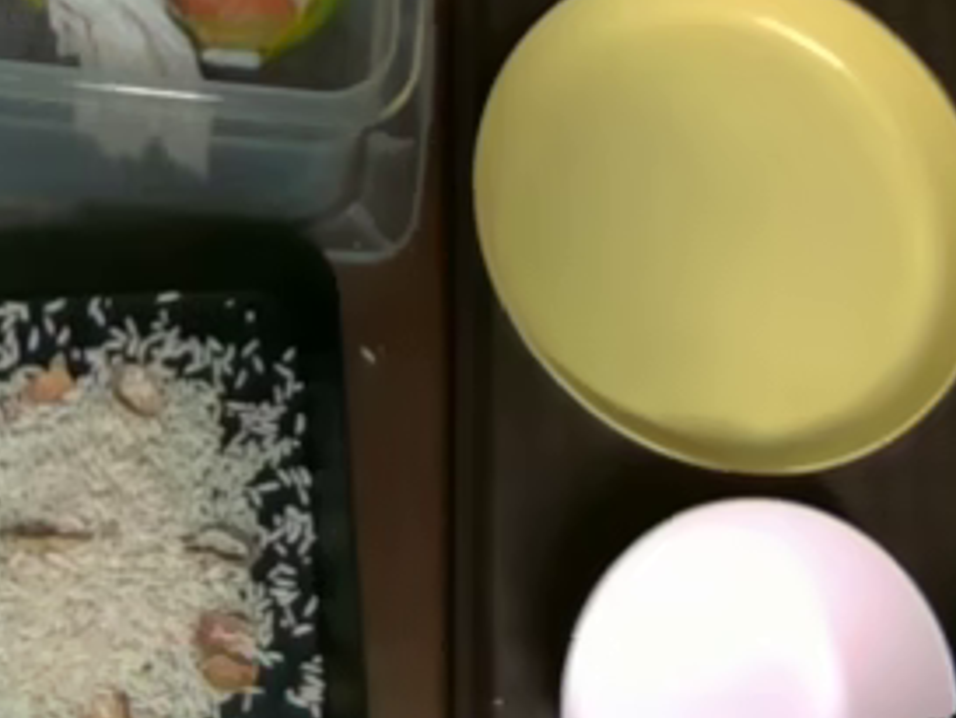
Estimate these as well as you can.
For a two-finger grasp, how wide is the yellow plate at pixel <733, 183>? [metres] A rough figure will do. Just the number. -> 0.18
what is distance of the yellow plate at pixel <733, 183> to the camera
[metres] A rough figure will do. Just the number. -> 0.40
